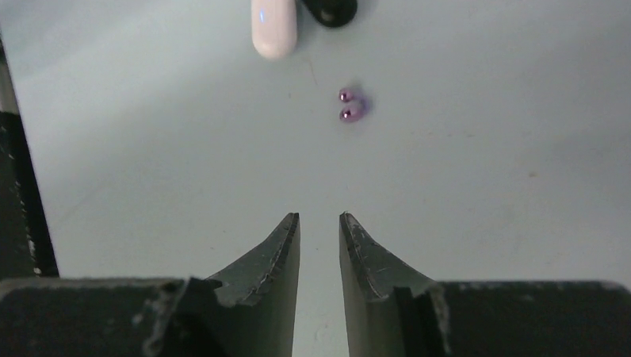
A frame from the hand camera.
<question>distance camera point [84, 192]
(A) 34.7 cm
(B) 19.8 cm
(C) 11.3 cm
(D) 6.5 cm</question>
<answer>A</answer>
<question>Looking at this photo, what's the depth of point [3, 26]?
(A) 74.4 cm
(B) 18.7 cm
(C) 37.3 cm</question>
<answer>C</answer>
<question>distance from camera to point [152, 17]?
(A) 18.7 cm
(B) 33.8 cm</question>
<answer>B</answer>
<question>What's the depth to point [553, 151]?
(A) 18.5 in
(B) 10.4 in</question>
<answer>B</answer>
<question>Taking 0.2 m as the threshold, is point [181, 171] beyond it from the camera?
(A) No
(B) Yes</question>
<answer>B</answer>
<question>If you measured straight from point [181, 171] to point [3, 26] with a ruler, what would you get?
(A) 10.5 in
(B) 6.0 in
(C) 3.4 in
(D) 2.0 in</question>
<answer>A</answer>
